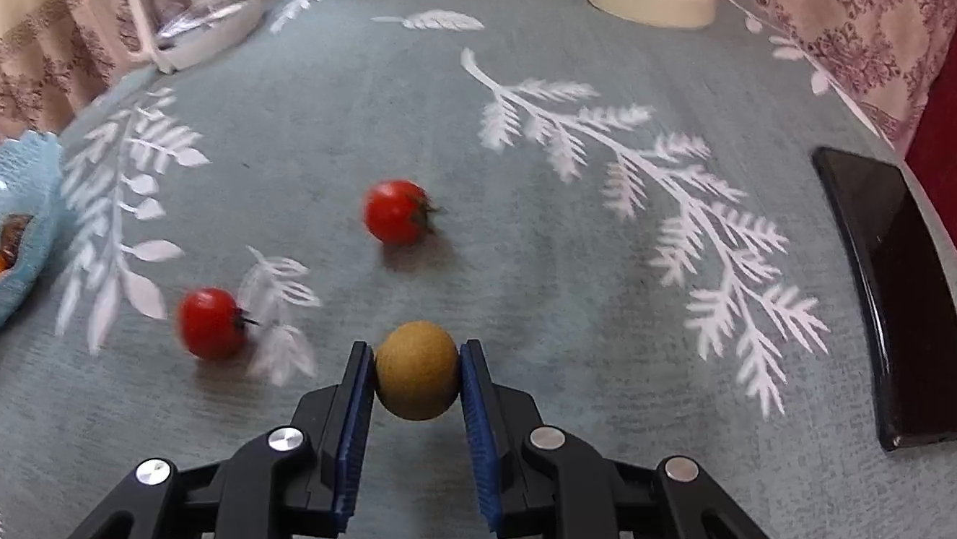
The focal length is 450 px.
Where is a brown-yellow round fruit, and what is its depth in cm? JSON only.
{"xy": [418, 365], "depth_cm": 10.9}
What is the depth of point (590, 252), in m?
0.17
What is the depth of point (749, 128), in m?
0.19
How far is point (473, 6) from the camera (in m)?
0.35
